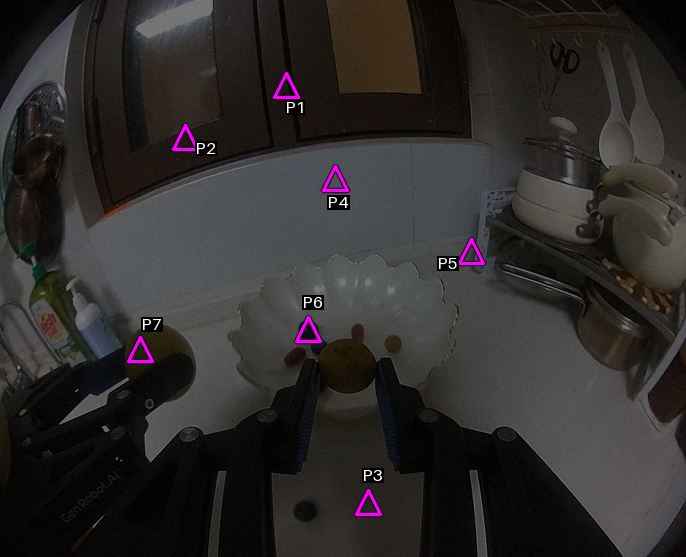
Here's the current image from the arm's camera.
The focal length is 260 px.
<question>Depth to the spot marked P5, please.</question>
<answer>50.4 cm</answer>
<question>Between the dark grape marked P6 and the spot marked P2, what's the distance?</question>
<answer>38.6 cm</answer>
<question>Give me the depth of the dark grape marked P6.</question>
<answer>36.2 cm</answer>
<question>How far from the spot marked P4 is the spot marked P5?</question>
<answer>31.8 cm</answer>
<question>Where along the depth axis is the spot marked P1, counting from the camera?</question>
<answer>32.8 cm</answer>
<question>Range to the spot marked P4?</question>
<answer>38.0 cm</answer>
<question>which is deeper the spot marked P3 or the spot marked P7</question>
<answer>the spot marked P3</answer>
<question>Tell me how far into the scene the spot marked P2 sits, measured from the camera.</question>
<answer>32.9 cm</answer>
